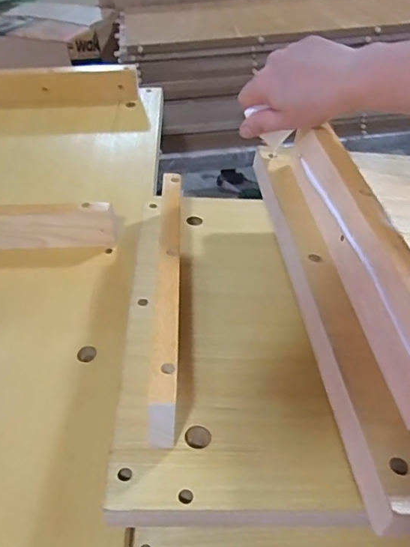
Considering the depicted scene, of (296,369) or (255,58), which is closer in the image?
(296,369)

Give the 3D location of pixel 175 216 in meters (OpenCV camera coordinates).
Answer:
(-0.030, -0.057, 0.483)

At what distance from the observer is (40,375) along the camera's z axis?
0.482 metres

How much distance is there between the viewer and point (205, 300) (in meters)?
0.477

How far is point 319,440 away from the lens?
362 millimetres

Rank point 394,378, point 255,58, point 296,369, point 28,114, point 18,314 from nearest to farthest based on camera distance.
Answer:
point 394,378, point 296,369, point 18,314, point 28,114, point 255,58

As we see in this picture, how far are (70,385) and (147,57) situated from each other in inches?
33.10

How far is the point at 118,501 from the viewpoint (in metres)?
0.320

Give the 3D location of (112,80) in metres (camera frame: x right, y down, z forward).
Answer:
(-0.160, -0.335, 0.842)

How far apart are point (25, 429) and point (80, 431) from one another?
0.052 m

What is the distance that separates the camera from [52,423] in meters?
0.445

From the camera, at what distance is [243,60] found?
1110 mm

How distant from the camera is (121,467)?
0.339 m

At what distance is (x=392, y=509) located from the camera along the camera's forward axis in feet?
0.754

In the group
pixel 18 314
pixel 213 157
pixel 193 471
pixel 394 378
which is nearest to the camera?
pixel 394 378

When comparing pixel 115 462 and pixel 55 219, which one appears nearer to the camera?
pixel 115 462

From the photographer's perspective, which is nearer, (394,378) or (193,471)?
(394,378)

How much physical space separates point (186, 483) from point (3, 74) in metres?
0.770

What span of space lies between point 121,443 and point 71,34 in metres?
1.167

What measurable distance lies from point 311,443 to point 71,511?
0.668 ft

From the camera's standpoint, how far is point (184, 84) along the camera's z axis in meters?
1.131

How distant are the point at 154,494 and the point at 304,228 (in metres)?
0.236

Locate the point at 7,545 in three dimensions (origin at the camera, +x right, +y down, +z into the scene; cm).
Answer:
(-15.6, 21.6, 37.8)
